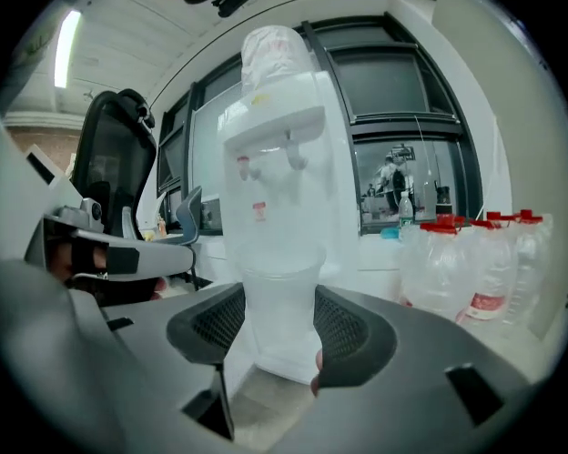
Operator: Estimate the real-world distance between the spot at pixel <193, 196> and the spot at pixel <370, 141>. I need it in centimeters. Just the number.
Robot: 126.3
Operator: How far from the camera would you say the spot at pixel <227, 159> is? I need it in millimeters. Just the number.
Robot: 303
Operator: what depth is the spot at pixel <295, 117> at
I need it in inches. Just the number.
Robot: 8.6
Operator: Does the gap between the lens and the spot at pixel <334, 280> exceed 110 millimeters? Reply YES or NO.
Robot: YES.
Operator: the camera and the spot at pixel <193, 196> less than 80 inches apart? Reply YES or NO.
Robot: YES.
